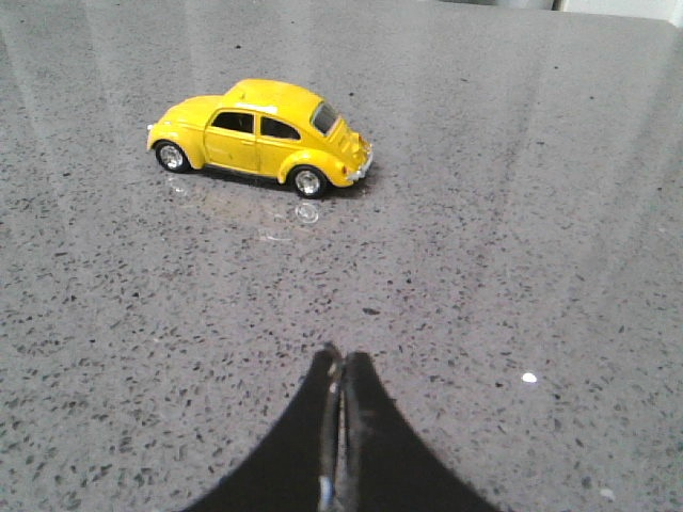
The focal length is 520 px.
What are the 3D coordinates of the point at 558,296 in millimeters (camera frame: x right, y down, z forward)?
(83, 20, 204)

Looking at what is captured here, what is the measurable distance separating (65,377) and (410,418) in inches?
4.19

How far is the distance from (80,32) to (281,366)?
386 mm

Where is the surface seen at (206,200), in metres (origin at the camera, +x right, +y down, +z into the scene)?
(-0.065, -0.021, 0.245)

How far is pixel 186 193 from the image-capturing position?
0.814 feet

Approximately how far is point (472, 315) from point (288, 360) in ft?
0.23

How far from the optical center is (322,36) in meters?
0.46

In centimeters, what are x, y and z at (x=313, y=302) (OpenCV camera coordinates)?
(-1.2, 2.1, 19.4)

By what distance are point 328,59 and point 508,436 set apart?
1.086ft

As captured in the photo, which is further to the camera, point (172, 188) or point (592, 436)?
point (172, 188)

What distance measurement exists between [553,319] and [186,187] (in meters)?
0.17

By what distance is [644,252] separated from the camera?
0.756 ft

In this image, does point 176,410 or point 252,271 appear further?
point 252,271

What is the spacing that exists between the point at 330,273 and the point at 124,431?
9.1cm

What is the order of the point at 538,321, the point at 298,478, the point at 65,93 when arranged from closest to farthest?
the point at 298,478 → the point at 538,321 → the point at 65,93

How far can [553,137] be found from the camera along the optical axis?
0.32 metres

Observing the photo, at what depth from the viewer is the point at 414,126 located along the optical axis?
0.32m

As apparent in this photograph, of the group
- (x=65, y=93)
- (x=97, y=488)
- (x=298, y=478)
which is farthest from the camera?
(x=65, y=93)

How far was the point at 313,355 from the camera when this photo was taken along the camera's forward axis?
174 millimetres

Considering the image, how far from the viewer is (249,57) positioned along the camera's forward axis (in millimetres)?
404

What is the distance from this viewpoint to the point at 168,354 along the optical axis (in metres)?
0.17

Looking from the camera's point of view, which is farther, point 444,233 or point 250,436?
point 444,233

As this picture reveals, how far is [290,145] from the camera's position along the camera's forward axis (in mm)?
239
